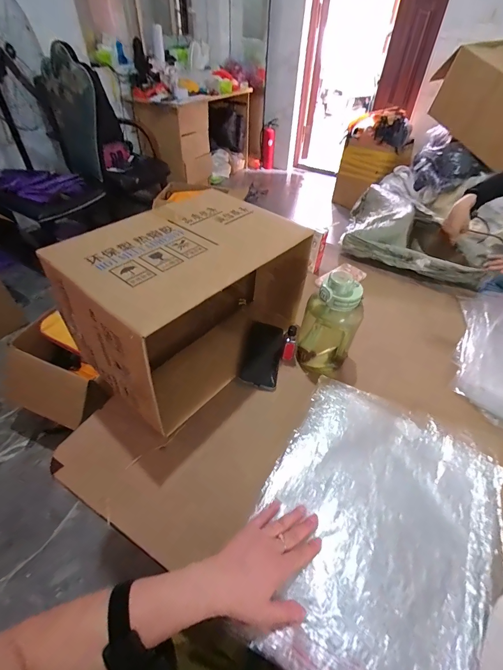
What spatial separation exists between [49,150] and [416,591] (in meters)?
2.836

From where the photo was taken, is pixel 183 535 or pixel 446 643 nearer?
pixel 446 643

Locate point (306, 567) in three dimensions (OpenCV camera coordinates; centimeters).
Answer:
(7.6, 32.0, 43.0)

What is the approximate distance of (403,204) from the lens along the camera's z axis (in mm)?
1204

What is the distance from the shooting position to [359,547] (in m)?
0.453

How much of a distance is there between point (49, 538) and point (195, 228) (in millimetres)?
1126

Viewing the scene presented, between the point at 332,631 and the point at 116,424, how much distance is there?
0.422 m

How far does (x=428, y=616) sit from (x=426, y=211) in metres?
1.227

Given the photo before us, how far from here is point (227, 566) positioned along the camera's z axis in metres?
0.387

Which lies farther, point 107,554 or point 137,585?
point 107,554

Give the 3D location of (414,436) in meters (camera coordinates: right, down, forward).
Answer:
(0.296, 0.183, 0.566)

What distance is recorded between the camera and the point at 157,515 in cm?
49.2

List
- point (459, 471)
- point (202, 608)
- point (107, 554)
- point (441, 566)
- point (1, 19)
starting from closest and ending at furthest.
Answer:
point (202, 608), point (441, 566), point (459, 471), point (107, 554), point (1, 19)

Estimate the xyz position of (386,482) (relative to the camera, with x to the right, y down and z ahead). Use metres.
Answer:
(0.223, 0.245, 0.519)

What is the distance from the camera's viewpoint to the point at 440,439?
56.0cm

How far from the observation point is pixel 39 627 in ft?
1.109

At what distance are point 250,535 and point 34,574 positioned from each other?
39.28 inches

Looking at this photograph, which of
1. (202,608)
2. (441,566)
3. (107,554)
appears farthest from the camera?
(107,554)

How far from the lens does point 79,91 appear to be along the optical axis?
1.631 metres

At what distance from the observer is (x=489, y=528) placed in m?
0.472

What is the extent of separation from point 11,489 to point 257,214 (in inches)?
50.42

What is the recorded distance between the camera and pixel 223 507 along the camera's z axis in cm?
52.0
